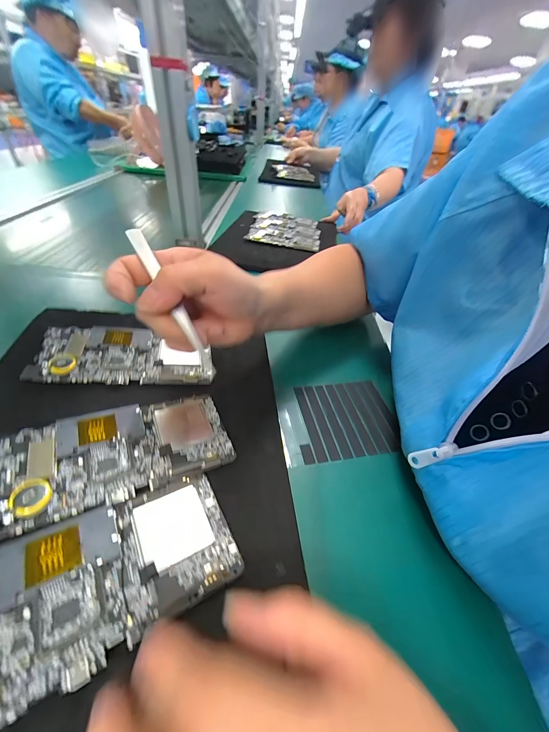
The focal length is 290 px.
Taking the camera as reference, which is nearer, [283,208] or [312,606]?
[312,606]

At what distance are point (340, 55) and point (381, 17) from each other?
0.641 m

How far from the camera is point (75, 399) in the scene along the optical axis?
0.813 feet

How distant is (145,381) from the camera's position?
27.0 centimetres

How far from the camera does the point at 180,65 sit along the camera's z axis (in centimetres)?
34.3

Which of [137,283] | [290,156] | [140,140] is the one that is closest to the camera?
[137,283]

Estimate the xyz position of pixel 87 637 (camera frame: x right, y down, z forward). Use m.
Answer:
(-0.092, 0.133, 0.141)

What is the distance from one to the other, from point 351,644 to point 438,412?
6.08 inches

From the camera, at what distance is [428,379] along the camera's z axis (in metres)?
0.243

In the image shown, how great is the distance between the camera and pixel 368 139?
866 millimetres

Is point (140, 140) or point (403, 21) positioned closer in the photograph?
point (403, 21)

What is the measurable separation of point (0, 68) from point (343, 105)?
200.6cm

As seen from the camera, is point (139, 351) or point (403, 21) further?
point (403, 21)

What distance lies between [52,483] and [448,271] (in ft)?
1.081

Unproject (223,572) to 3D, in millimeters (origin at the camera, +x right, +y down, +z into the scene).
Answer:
(-31, 124, 172)

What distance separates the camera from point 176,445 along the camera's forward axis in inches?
8.96

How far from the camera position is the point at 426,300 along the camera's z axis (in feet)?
0.847

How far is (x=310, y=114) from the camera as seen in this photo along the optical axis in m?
1.813

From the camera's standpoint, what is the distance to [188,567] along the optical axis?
172mm

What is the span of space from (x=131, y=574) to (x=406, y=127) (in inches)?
42.82

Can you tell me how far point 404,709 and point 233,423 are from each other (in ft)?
0.645

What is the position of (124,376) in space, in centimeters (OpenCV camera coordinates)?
(-13.8, 1.0, 26.6)

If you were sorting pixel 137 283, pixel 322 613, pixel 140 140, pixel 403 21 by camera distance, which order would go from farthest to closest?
pixel 140 140, pixel 403 21, pixel 137 283, pixel 322 613
